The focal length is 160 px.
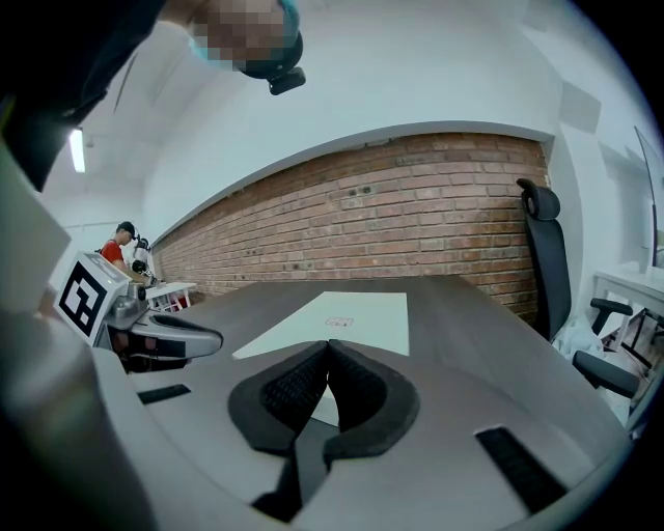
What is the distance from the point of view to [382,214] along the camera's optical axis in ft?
2.315

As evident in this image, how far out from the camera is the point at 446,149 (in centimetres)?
54.4

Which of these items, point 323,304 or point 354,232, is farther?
point 354,232

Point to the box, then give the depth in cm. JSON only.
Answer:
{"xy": [342, 323], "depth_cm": 27.1}

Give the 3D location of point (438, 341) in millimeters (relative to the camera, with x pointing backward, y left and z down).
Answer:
(-252, -213, 164)

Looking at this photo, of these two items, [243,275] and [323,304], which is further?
[243,275]

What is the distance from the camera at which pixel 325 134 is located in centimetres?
60.9

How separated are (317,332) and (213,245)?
1450 mm

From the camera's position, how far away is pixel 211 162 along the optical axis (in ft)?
3.027

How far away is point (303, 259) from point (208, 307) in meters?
0.548

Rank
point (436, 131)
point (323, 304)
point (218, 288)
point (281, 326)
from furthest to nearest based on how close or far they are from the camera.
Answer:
1. point (218, 288)
2. point (436, 131)
3. point (323, 304)
4. point (281, 326)

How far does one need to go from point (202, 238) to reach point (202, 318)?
120.7 cm

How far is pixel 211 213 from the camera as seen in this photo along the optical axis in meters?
1.181

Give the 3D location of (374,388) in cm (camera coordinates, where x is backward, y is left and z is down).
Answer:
(-6.3, -2.1, 6.4)

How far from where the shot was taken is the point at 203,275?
1.360 m

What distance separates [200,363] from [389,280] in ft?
2.418

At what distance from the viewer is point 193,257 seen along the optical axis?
141.7 centimetres

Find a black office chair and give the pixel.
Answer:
[545,260]

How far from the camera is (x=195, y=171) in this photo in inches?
40.28
